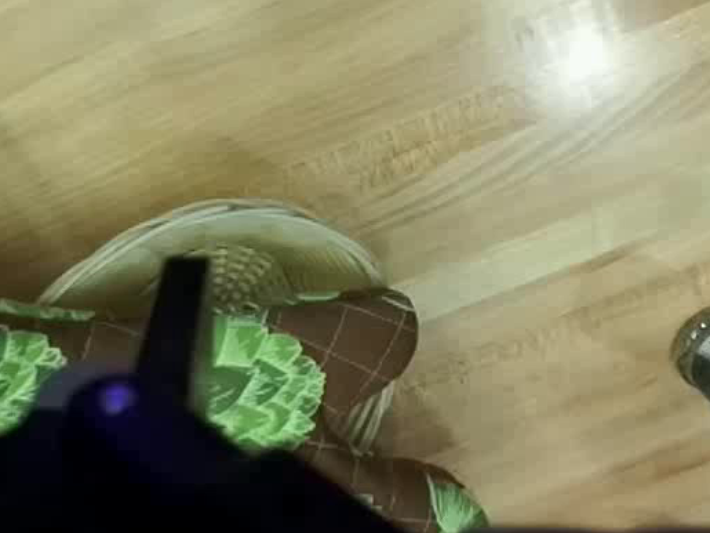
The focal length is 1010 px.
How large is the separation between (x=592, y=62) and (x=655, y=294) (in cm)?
13.1

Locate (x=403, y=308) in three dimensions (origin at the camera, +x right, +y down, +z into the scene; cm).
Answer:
(1.9, 1.7, 41.4)

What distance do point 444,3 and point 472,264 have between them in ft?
0.43

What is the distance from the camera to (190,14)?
41.0 cm

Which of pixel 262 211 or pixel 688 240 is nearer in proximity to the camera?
pixel 262 211

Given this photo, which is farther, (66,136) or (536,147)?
(536,147)

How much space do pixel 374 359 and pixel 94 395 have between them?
301 millimetres

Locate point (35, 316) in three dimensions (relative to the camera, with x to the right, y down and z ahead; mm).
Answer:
(-120, 19, 377)

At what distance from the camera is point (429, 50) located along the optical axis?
17.35 inches

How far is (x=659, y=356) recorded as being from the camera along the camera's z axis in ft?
1.77

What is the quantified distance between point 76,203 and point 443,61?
173 millimetres

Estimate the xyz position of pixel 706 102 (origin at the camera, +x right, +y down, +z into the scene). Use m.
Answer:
(0.166, -0.078, 0.483)

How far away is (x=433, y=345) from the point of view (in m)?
0.51

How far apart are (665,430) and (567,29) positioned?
0.23m

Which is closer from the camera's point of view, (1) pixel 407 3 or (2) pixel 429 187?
(1) pixel 407 3

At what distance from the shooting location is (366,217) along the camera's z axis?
1.546 feet

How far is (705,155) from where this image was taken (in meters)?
0.49

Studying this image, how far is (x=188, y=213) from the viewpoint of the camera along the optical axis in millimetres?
399

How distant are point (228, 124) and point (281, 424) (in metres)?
0.13

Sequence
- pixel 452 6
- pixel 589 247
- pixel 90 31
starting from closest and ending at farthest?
pixel 90 31
pixel 452 6
pixel 589 247

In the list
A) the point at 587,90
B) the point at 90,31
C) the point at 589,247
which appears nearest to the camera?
the point at 90,31

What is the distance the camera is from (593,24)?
0.45 metres

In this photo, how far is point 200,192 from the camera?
17.58 inches
